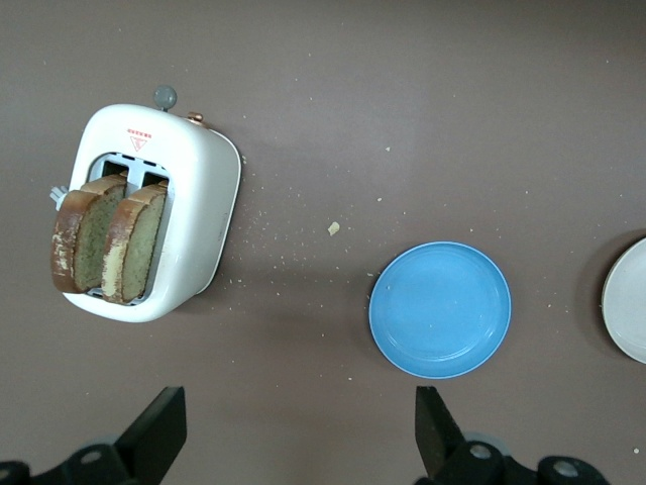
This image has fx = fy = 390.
From the wrist camera view, is the blue plate located at (440, 302) on the gripper's left side? Return a boolean.
Answer:
false
How far ahead of your fingertips is the blue plate located at (440, 302), counting only the way the gripper faces?
Answer:
39.1 cm
